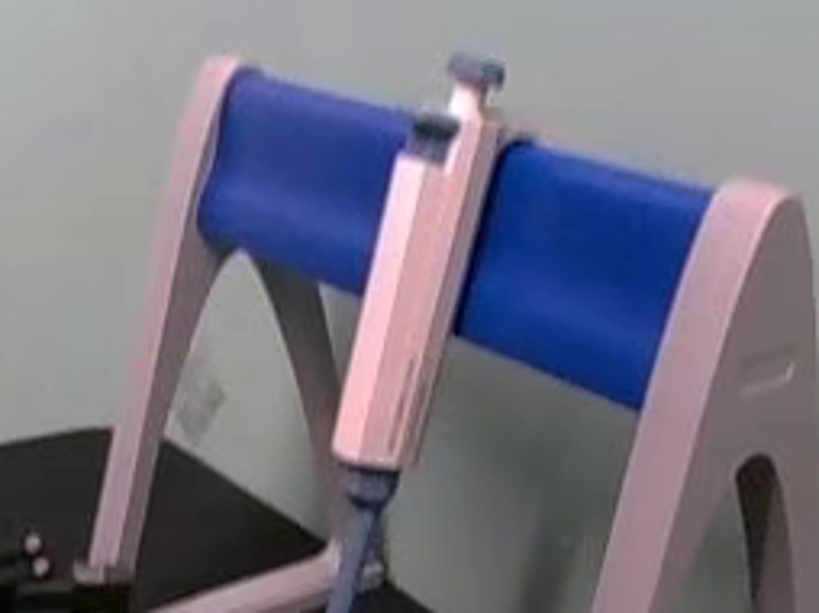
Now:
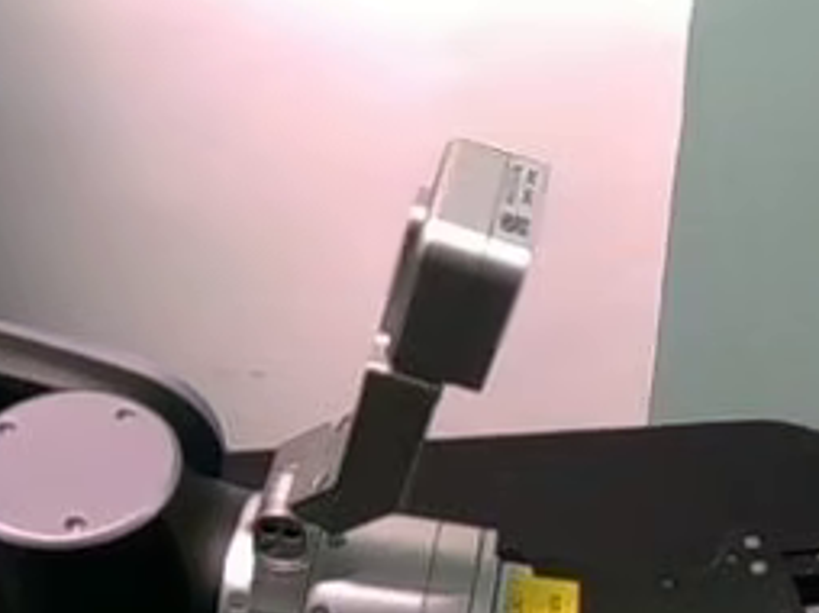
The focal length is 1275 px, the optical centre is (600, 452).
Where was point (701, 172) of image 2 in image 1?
out of view
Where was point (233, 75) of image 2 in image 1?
out of view
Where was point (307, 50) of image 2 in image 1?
out of view
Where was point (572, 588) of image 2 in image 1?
out of view
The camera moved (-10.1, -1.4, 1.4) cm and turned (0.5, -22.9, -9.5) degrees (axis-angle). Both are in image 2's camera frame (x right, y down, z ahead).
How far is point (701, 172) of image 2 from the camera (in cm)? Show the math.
Match in image 1: out of view, so can't triangulate
Depth: about 105.0 cm
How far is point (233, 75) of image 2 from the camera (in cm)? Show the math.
Match in image 1: out of view, so can't triangulate
Depth: about 94.6 cm
